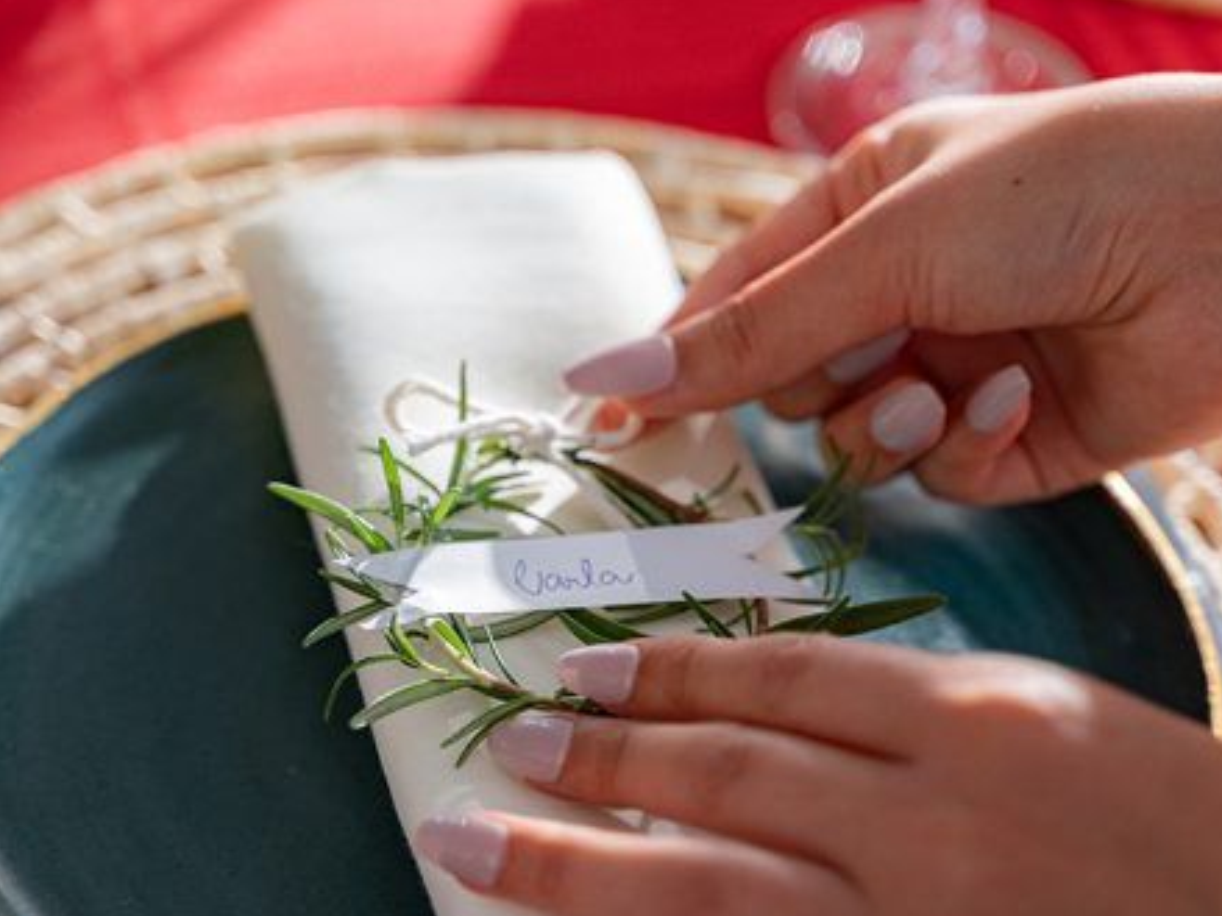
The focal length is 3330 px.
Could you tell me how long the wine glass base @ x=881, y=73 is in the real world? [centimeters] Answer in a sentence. The physical length of the wine glass base @ x=881, y=73 comes to roughly 7.9 centimeters.
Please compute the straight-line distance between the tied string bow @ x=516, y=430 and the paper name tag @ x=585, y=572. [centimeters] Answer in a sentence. Taking depth into account, the tied string bow @ x=516, y=430 and the paper name tag @ x=585, y=572 are 4.8 centimeters apart.
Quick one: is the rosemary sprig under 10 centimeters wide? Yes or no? yes
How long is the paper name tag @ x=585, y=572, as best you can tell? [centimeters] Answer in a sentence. A ruler laid along the paper name tag @ x=585, y=572 would read about 8.4 centimeters.
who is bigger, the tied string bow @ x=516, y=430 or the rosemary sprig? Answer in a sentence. Of the tied string bow @ x=516, y=430 and the rosemary sprig, the object with the longer maximum extent is the rosemary sprig.
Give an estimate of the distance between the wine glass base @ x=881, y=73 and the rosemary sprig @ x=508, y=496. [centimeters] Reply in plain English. Straight-line distance, the wine glass base @ x=881, y=73 to the rosemary sprig @ x=508, y=496: 25.1 centimeters.
